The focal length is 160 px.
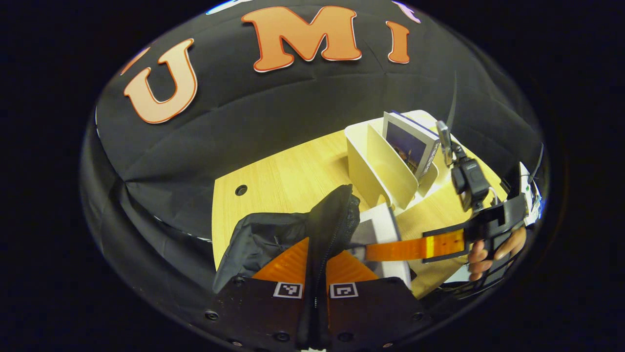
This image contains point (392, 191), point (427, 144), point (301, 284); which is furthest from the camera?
point (392, 191)

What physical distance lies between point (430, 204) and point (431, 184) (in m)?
0.090

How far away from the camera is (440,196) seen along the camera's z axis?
37.9cm

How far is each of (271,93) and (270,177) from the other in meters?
0.358

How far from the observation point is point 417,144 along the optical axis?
0.944 feet

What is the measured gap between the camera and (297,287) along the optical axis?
63mm

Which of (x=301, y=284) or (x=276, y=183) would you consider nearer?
(x=301, y=284)

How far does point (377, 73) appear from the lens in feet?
1.510

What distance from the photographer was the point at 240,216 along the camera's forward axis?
19.58 inches

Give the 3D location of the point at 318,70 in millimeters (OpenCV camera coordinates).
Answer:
(23, -417, 400)

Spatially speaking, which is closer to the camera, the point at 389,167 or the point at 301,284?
the point at 301,284

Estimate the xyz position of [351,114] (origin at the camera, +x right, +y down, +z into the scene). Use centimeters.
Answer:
(17.6, -33.2, 61.6)

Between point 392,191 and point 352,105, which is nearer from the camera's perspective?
point 392,191

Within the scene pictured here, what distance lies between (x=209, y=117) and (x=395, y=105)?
2.643 ft

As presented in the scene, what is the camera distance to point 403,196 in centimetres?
37.8

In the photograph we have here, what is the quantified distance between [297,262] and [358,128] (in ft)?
1.329

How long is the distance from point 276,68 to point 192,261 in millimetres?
909

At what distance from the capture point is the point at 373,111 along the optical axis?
0.634 m

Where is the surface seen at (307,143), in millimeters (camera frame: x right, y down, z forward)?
(-16, -193, 695)

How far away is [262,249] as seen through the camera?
330 millimetres

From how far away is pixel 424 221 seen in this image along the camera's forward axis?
347mm

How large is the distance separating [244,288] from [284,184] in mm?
506

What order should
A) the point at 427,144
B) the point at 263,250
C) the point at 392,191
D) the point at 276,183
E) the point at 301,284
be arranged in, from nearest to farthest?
the point at 301,284, the point at 427,144, the point at 263,250, the point at 392,191, the point at 276,183
